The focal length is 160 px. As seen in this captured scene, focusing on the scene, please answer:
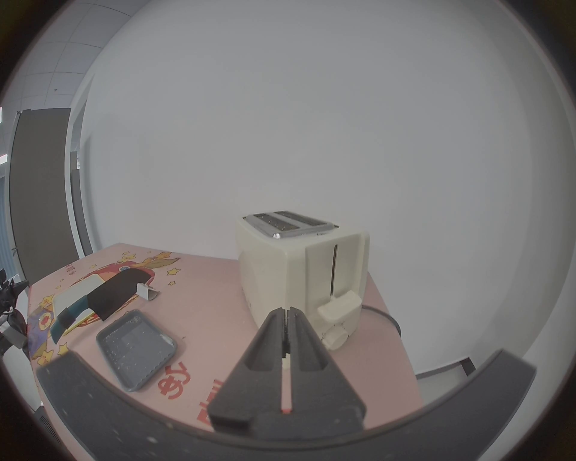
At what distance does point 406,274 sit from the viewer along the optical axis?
373mm

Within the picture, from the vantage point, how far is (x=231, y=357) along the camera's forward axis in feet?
0.547

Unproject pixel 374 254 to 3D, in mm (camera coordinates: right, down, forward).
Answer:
(230, 64, 381)

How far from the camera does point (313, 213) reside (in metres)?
0.382

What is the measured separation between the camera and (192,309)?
249 mm

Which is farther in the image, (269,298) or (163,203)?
(163,203)

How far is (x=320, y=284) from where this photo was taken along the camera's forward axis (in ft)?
0.480

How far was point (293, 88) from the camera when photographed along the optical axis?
0.969 ft

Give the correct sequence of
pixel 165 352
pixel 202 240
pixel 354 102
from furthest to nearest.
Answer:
pixel 202 240
pixel 354 102
pixel 165 352

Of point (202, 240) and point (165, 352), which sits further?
point (202, 240)

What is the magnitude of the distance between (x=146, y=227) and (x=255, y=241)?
668 millimetres

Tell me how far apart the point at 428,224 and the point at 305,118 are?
1.362 ft

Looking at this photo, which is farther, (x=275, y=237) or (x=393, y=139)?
(x=393, y=139)

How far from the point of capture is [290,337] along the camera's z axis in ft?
0.218

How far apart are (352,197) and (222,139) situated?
370 millimetres

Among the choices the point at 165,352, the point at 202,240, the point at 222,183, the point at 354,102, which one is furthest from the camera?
the point at 202,240

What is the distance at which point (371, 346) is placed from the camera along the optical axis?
17.5 cm

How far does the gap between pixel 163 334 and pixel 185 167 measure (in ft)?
1.459

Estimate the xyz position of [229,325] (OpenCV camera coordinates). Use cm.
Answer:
(-9.6, 15.7, 22.4)

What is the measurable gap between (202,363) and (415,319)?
61.6 centimetres

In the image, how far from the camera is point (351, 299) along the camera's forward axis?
0.534ft

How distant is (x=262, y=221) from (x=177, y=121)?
0.489m

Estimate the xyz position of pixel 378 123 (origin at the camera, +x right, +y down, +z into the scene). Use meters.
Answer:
(0.213, -0.251, 0.291)
